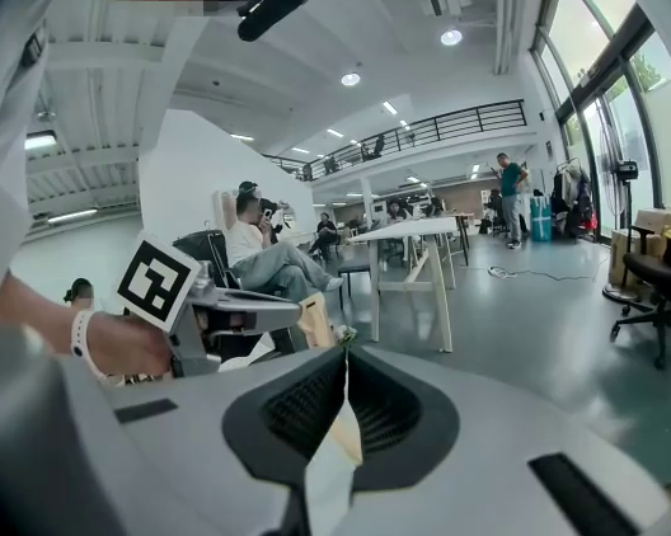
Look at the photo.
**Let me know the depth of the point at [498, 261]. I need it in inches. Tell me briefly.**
Looking through the camera, the point at [498, 261] is about 87.4 inches away.

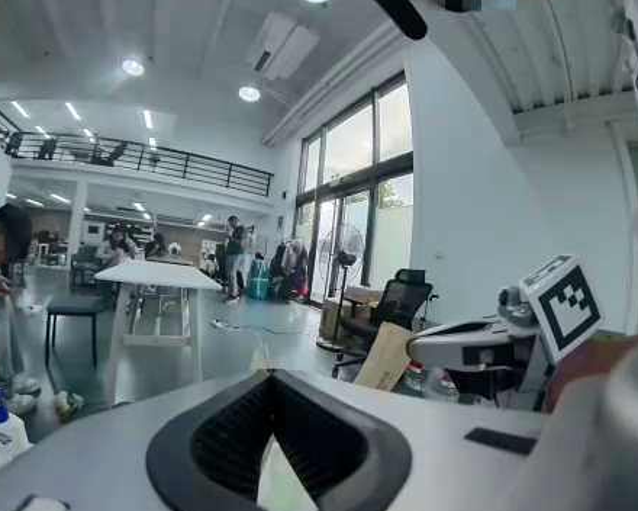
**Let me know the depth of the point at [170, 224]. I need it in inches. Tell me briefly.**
Looking through the camera, the point at [170, 224] is about 229.2 inches away.

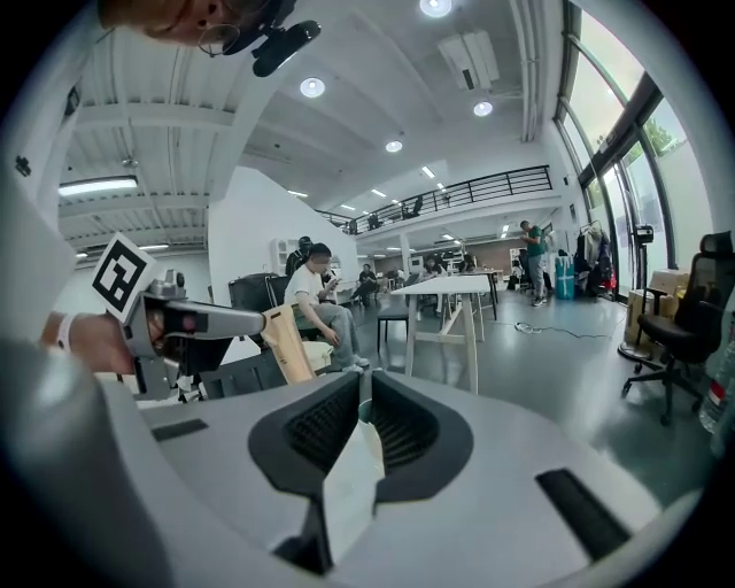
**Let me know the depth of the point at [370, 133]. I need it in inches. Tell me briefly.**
Looking through the camera, the point at [370, 133] is about 179.1 inches away.

